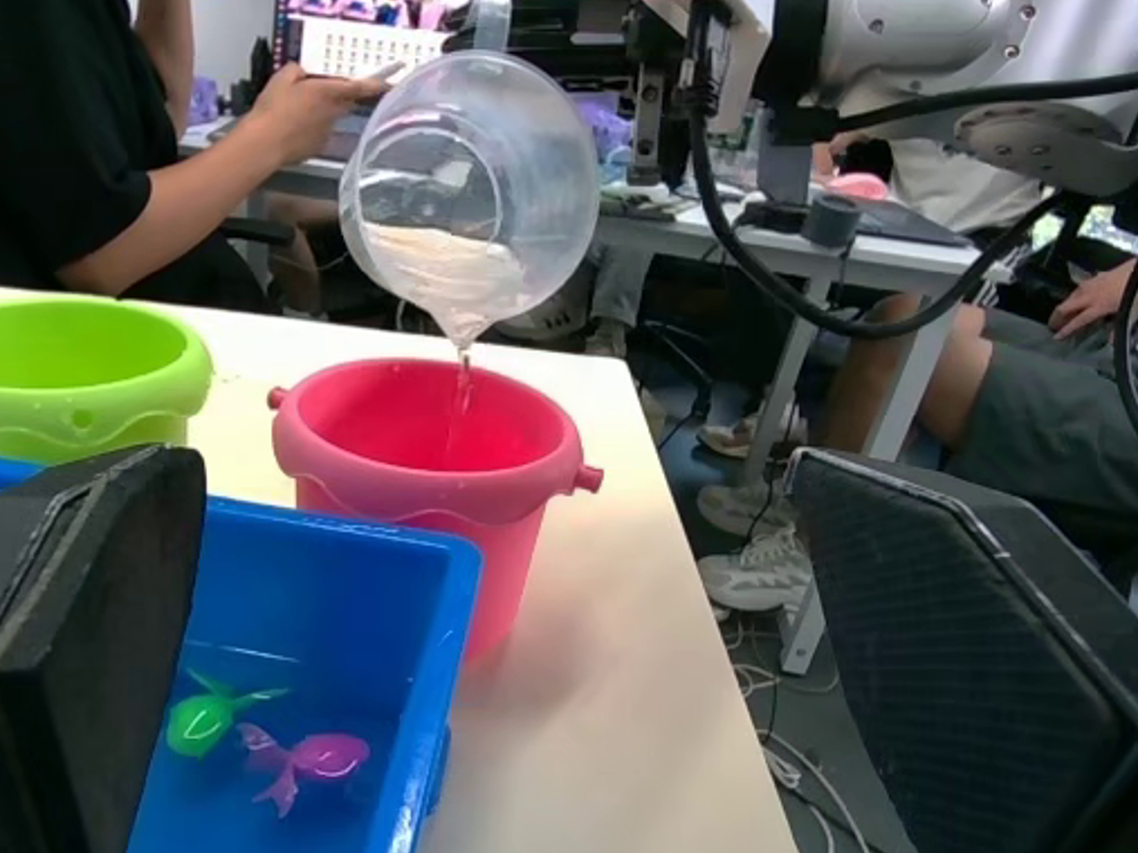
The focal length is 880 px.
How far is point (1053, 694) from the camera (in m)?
0.061
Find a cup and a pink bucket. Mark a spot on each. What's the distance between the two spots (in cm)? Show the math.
Cup: pixel (470, 191), depth ≈ 34.1 cm
Pink bucket: pixel (432, 454), depth ≈ 40.5 cm
Difference in the image plane ≈ 9.8 cm
Depth difference = 40.5 - 34.1 = 6.4 cm
Total distance = sqrt(difference in the image plane^2 + depth difference^2) = sqrt(9.8^2 + 6.4^2) = 11.7 cm
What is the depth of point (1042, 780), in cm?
6.2
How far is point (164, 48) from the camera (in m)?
1.061
